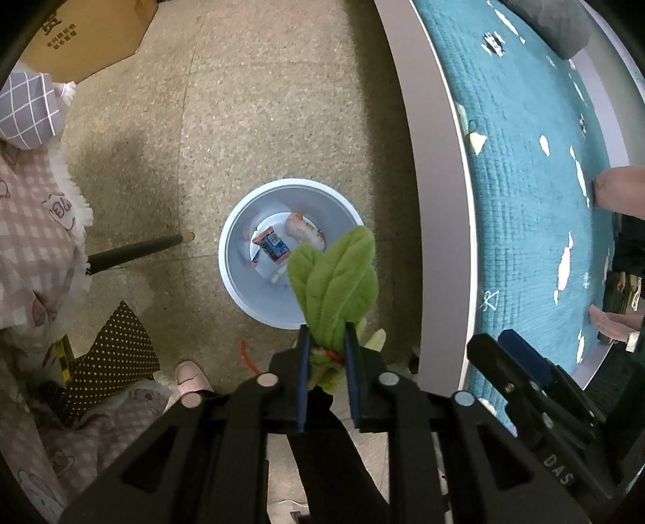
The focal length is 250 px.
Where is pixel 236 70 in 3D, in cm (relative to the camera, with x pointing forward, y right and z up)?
(54.2, -27.0, 61.3)

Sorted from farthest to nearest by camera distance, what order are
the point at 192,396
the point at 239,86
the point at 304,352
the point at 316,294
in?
the point at 239,86, the point at 316,294, the point at 304,352, the point at 192,396

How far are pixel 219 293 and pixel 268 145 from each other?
1.387 ft

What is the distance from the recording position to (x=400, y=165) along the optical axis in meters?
0.682

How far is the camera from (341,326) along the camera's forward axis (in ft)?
0.402

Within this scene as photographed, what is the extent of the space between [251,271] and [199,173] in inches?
12.32

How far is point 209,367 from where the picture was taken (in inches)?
25.05

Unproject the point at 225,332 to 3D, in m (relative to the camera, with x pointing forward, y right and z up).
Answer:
(0.637, -0.276, -0.176)

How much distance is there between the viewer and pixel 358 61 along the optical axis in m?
0.611

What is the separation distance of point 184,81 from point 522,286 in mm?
986

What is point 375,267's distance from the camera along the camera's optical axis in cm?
70.4

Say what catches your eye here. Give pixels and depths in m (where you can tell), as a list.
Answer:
- green plush leafy vegetable (337, 278): 0.127 m
- round pale-blue plastic waste bin (242, 282)
- white-and-orange packet (304, 230): 0.613 m
- speckled beige floor (262, 121): 0.588 m
- teal quilted bedspread (524, 181): 0.280 m
- blue-and-orange snack wrapper (271, 244): 0.620 m

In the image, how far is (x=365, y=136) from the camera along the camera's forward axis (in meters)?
0.651

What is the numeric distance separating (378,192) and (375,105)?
299 mm

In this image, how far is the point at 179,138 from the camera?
0.541 metres

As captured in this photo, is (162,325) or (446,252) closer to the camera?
(446,252)

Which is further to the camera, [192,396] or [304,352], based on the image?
[304,352]

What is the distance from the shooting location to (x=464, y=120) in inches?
10.49
